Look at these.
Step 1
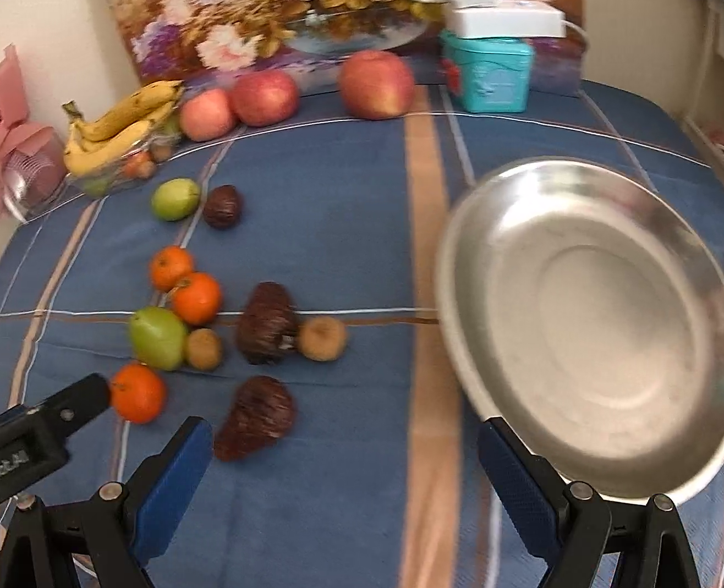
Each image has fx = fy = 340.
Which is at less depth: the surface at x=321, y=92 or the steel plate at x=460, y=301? The steel plate at x=460, y=301
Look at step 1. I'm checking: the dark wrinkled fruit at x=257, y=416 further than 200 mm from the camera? No
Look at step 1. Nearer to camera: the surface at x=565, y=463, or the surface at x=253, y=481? The surface at x=565, y=463
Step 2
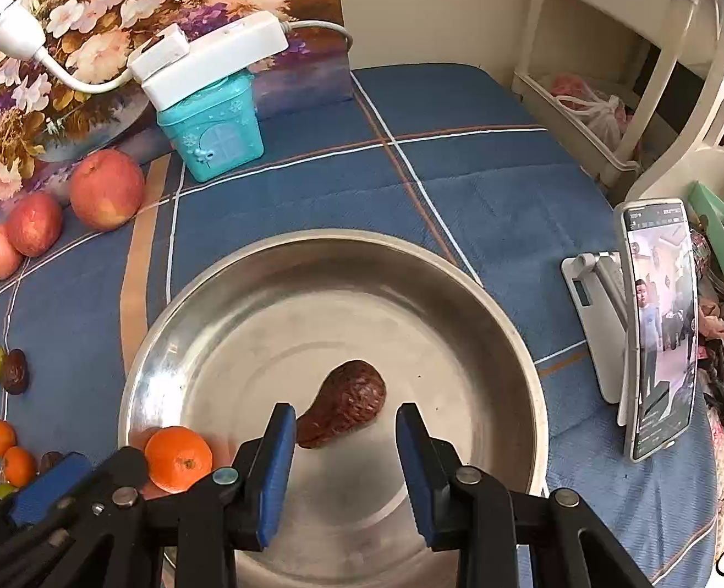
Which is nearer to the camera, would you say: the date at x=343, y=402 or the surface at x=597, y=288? The date at x=343, y=402
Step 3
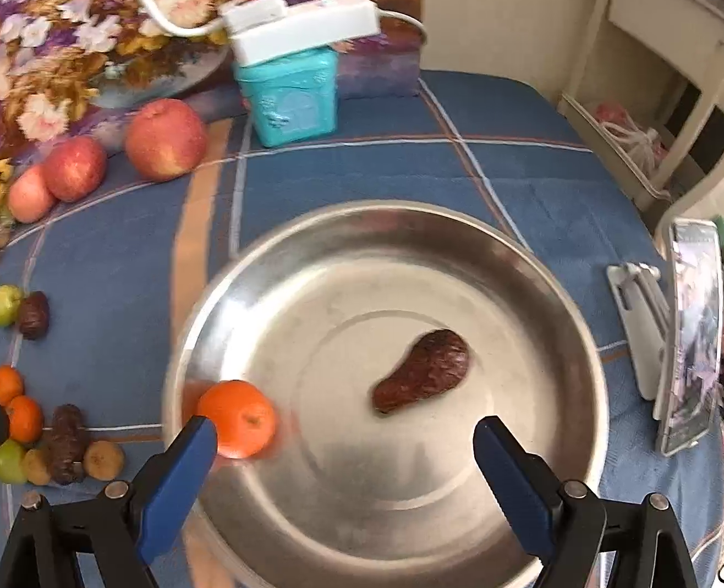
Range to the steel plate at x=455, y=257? 201 mm
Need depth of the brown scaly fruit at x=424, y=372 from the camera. 154 mm
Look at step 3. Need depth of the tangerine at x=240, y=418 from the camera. 137 mm
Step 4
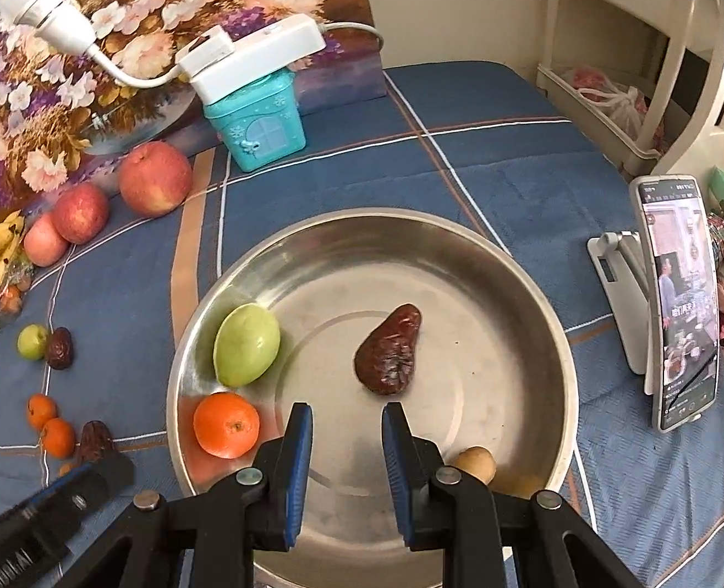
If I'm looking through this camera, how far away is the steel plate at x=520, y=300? 177 mm
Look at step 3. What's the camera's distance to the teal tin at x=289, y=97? 233 mm
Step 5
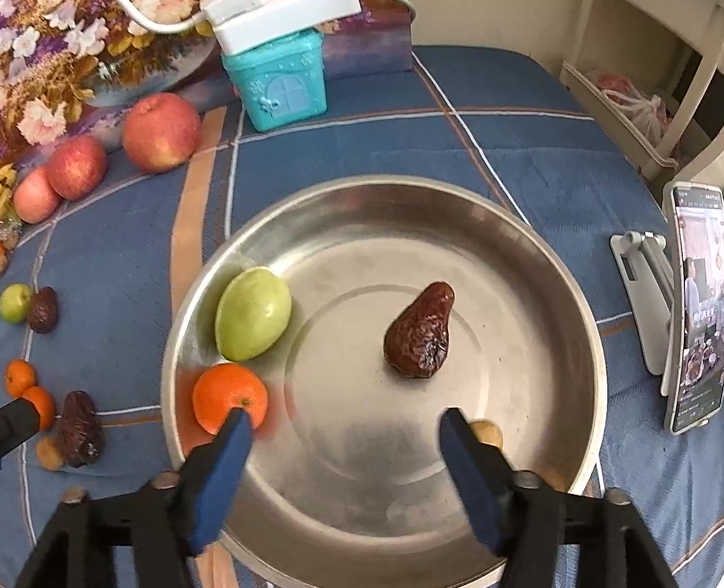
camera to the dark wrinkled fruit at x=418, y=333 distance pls 155 mm
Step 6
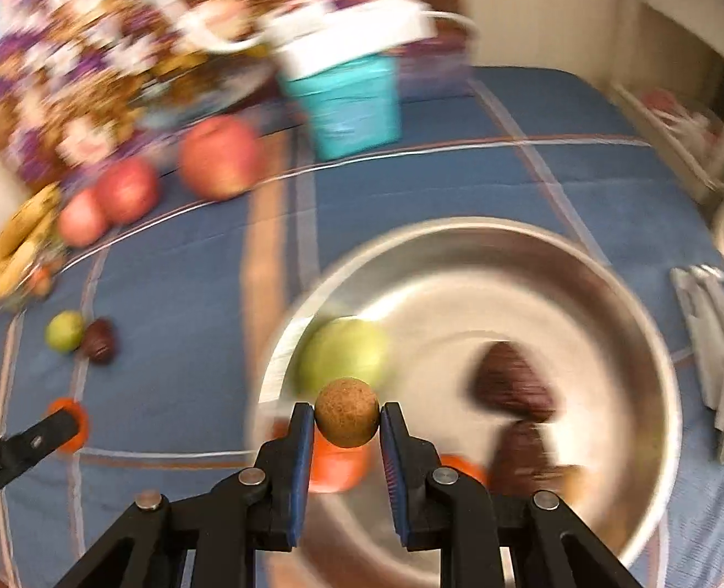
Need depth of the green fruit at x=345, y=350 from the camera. 161 mm
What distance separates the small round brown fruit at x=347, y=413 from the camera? 107 mm
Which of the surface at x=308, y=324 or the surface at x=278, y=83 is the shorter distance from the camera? The surface at x=308, y=324
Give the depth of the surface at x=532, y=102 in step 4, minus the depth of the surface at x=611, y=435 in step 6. 175 mm
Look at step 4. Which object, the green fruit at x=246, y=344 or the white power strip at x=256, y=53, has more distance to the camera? The white power strip
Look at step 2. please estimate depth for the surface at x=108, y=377 184 mm
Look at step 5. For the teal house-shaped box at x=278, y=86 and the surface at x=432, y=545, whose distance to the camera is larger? The teal house-shaped box at x=278, y=86
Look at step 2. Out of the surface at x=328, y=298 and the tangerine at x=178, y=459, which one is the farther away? The surface at x=328, y=298
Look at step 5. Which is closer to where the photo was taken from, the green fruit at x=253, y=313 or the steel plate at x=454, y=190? The green fruit
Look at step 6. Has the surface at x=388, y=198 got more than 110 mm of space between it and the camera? Yes
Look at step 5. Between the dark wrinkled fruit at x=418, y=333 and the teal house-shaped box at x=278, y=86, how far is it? 224 mm
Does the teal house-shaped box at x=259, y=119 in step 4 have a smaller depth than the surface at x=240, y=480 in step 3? No
